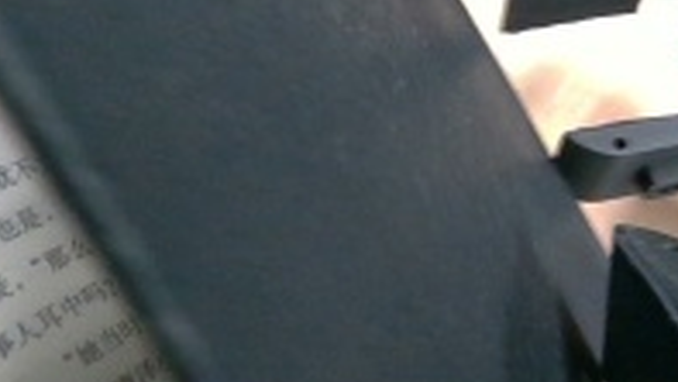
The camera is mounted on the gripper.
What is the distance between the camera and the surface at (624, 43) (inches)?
about 12.6 in
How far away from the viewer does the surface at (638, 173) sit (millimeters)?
about 159 mm
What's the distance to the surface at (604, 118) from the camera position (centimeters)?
about 27.9 cm
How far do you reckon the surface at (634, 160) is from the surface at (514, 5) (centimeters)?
about 5.8 cm
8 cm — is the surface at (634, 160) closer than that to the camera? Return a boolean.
false
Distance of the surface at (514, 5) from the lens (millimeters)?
about 191 mm
